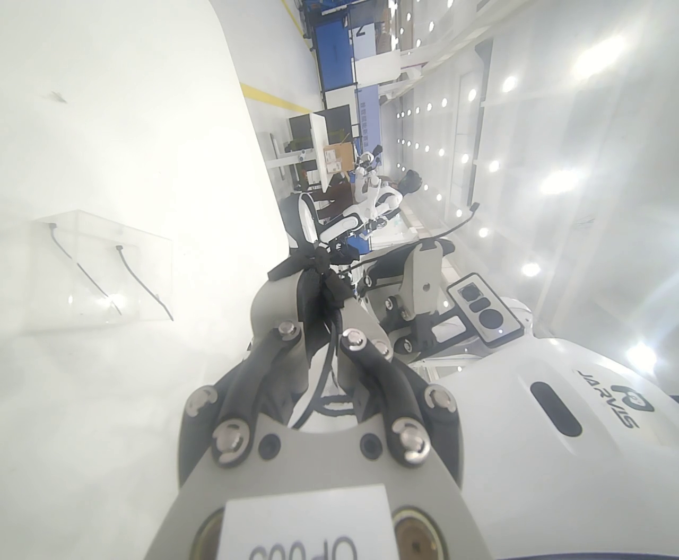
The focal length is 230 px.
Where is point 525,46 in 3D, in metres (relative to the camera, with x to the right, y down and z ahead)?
(3.020, -3.512, 3.591)

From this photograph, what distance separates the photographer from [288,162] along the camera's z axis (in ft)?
6.76

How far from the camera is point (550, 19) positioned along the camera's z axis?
3188mm

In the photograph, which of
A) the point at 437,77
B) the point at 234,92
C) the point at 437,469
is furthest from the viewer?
the point at 437,77

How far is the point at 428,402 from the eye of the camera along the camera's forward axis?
0.240ft

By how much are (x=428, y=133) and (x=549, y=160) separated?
11.507ft

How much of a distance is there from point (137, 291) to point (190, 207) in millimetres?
163

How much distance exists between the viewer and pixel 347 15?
15.221 feet

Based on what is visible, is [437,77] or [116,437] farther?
[437,77]

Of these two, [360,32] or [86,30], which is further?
[360,32]

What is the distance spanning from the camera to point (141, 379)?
260mm

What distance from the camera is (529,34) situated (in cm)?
350.3

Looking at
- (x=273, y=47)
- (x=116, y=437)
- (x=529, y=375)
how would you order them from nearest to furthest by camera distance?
(x=116, y=437) → (x=529, y=375) → (x=273, y=47)

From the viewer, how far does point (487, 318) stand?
0.21 meters

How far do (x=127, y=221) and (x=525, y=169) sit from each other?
209.93 inches

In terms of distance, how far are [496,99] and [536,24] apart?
973 mm

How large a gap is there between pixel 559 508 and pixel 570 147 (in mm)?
4659

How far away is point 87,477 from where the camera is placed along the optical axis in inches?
8.01

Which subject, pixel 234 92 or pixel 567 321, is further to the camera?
pixel 567 321

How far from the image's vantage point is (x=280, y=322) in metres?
0.10

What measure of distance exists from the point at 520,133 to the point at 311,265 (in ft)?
17.95

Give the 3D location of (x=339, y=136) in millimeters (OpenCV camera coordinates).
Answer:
(164, -1763, 2933)

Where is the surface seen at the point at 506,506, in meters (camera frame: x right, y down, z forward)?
(0.210, 0.266, 0.276)
